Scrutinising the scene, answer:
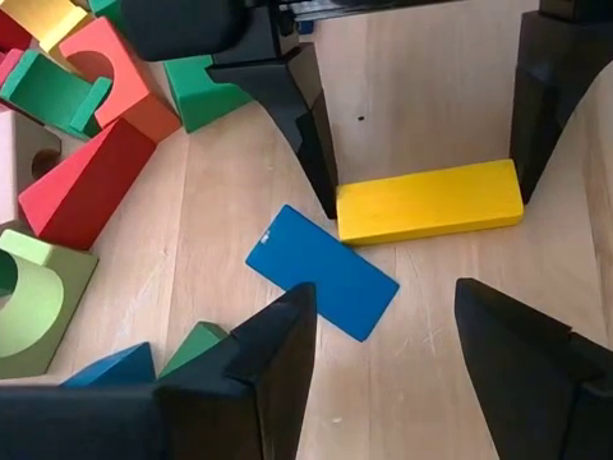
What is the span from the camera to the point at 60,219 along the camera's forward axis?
0.200 metres

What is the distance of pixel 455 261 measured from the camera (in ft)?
0.563

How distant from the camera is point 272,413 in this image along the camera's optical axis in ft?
0.231

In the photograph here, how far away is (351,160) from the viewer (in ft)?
0.645

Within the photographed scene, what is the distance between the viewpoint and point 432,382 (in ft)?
0.529

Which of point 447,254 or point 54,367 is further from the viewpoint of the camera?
point 54,367

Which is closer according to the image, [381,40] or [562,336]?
[562,336]

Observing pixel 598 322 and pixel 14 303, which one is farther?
pixel 14 303

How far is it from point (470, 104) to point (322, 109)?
0.074m

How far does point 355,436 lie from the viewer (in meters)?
0.163

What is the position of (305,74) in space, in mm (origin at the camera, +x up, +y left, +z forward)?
(57, 0, 154)

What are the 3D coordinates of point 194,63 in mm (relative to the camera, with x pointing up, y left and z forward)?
(83, 55, 211)

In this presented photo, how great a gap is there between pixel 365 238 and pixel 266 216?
0.174ft

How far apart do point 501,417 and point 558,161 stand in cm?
13.7

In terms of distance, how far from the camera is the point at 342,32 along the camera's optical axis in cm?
21.8

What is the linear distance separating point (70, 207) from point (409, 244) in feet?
0.514

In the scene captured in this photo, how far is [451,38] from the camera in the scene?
0.660 ft

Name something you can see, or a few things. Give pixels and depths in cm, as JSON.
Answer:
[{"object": "flat blue block", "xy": [323, 271], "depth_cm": 17.3}, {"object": "yellow bar", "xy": [355, 211], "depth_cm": 17.4}]
